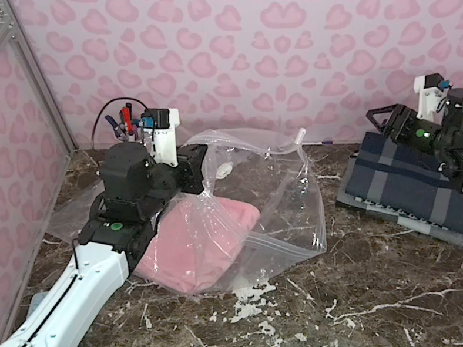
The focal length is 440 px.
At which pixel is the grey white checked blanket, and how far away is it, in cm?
(446, 233), 101.8 cm
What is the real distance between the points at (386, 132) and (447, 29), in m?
0.375
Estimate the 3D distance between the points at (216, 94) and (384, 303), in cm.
65.4
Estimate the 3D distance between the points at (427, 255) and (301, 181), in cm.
36.2
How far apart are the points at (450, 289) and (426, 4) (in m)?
0.627
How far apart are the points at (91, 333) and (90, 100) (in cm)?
59.3
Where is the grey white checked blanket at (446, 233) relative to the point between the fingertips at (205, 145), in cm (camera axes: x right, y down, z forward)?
53.0, 18.6, 23.4
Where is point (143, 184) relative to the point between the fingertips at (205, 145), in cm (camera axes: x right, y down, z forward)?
-6.6, 6.9, -17.2
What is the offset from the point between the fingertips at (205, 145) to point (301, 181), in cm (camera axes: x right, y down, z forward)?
18.2, 6.4, 11.5
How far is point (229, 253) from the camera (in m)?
0.736
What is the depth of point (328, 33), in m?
1.023
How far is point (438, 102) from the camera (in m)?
0.822
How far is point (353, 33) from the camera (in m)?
1.024
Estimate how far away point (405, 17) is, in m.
0.989
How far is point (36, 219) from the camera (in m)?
1.113
